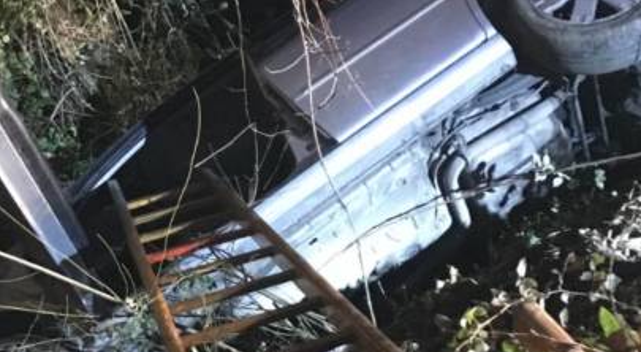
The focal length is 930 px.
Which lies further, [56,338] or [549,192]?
[549,192]

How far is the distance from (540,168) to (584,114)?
0.43 m

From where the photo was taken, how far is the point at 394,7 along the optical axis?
356 centimetres

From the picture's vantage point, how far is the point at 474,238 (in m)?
3.77

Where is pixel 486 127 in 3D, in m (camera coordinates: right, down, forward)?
(0.64, -0.19, 3.62)

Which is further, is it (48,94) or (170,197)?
(48,94)

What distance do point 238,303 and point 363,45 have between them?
3.49ft

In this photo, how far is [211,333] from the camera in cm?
279

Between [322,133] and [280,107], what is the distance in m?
0.26

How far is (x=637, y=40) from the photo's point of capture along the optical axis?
3.46 meters

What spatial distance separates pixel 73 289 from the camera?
3.13m

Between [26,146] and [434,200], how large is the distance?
4.87 ft

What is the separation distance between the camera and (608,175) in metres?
3.94

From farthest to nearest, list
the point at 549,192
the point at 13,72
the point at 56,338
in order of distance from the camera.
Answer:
the point at 13,72 → the point at 549,192 → the point at 56,338

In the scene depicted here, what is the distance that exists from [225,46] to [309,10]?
1531 mm

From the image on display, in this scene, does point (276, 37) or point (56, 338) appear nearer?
point (56, 338)

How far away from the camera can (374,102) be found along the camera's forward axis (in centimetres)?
336

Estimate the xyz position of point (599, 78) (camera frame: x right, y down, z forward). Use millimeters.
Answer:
(1145, -400, 3846)

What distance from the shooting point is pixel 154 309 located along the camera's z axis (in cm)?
291

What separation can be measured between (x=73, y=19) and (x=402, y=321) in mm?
2529

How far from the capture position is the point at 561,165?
379 centimetres

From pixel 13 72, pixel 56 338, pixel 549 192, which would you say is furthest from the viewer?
pixel 13 72

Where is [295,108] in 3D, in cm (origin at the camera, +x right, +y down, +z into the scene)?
(-9, -25, 348)
